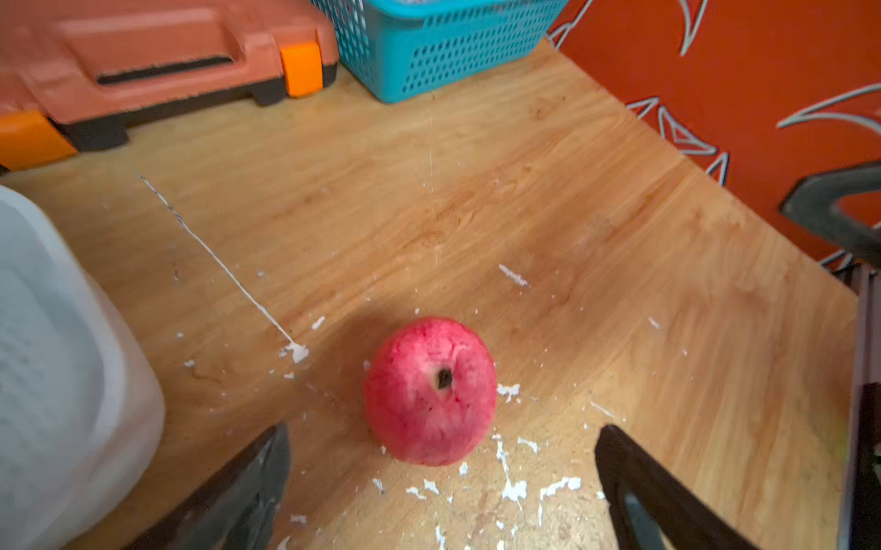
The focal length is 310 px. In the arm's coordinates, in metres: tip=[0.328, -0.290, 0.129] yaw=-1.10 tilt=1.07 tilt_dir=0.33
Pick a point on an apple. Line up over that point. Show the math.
Apple: pixel (429, 386)
Going straight down, the gripper lands at: (417, 453)
Gap right in the picture ≈ 0.002 m
Gap up in the picture ≈ 0.024 m
Picture right, in the arm's axes = (cos(yaw), sin(yaw)) = (cos(-1.10), sin(-1.10)) = (0.454, -0.891)
Picture up, in the arm's axes = (-sin(yaw), cos(yaw)) = (0.891, 0.454)
Move = gap right × picture right + gap up × picture up = 0.002 × (0.454, -0.891) + 0.024 × (0.891, 0.454) = (0.022, 0.009) m
Target = tip + move = (0.328, -0.290) + (0.022, 0.009) = (0.350, -0.281) m
Distance to move = √(0.022² + 0.009²) = 0.024 m
Lined up to begin with (within 0.02 m)? 0.024 ≥ 0.02, so no
